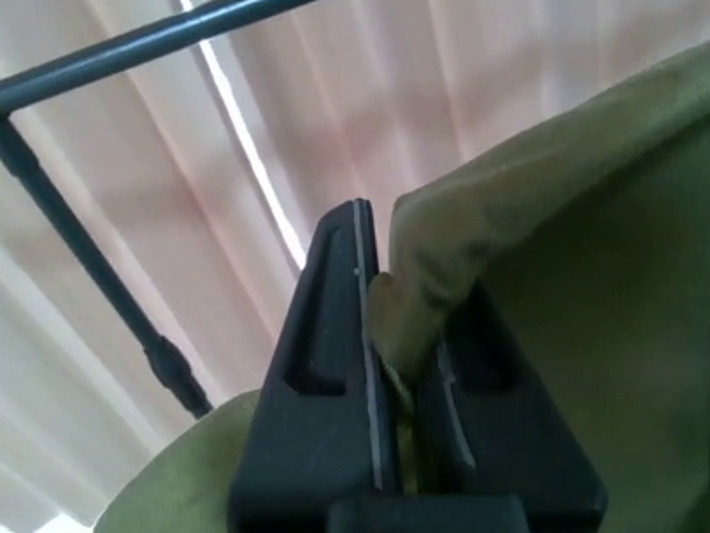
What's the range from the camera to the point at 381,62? Around 68.9 cm.
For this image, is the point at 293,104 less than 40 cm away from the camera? Nope.
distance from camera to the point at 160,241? Around 82.2 cm.
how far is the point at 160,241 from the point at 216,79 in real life Around 26.8 cm.
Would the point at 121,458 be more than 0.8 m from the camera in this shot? Yep.
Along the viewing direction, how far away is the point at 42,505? Around 125.3 cm.
